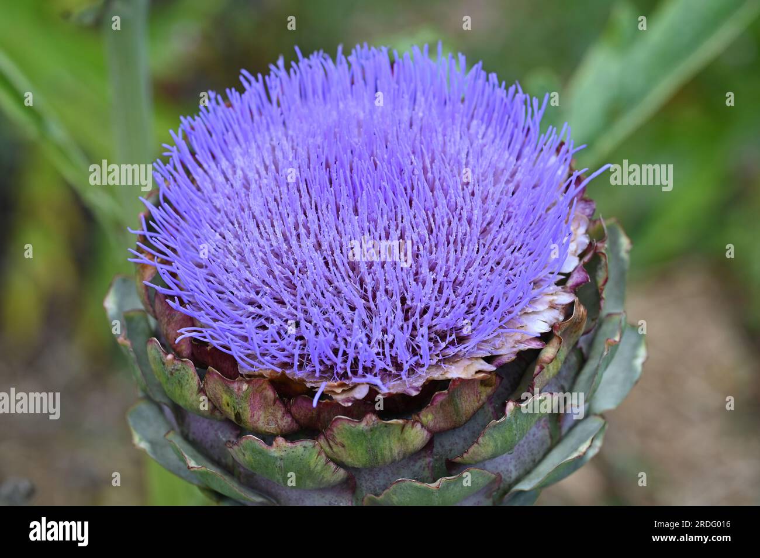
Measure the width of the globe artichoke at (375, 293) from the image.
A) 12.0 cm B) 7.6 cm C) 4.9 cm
A) 12.0 cm
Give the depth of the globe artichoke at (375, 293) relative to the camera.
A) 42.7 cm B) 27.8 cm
B) 27.8 cm
